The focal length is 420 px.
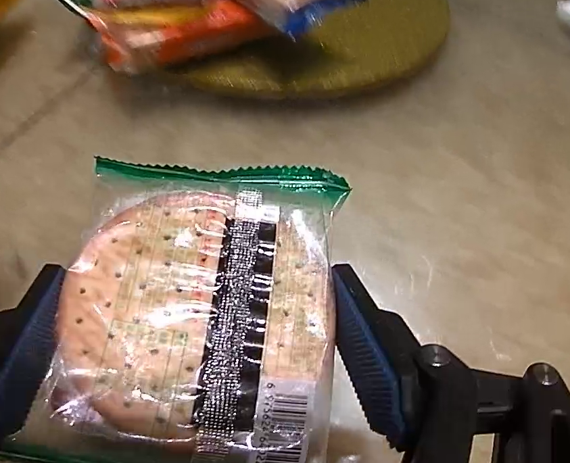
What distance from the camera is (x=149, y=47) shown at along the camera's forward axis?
0.21 metres

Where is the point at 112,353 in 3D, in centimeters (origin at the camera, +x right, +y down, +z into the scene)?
(-4.0, 3.1, 9.2)

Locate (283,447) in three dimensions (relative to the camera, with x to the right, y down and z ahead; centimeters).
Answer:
(0.2, 5.1, 8.9)

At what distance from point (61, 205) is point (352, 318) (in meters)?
0.17

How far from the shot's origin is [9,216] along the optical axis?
194mm

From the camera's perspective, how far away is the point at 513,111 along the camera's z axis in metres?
0.27

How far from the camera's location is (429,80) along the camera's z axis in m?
0.27

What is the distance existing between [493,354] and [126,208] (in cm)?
17.7

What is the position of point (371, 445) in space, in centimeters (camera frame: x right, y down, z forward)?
(4.1, 9.1, 15.9)

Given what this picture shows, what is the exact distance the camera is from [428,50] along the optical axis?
0.27 meters

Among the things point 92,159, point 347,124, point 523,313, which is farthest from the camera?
point 347,124

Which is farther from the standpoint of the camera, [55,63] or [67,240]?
[55,63]

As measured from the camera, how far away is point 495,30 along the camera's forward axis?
321 millimetres

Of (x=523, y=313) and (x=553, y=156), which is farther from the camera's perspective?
(x=553, y=156)

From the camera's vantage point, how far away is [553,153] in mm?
248

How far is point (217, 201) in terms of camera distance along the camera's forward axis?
117 mm

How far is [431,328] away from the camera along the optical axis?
7.31 inches

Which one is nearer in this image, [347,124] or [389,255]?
[389,255]

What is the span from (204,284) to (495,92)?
10.75 inches

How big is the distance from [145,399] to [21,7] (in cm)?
40.0

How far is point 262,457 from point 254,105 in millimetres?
208

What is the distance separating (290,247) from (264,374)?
36 millimetres

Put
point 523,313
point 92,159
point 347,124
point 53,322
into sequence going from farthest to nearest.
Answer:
1. point 347,124
2. point 92,159
3. point 523,313
4. point 53,322
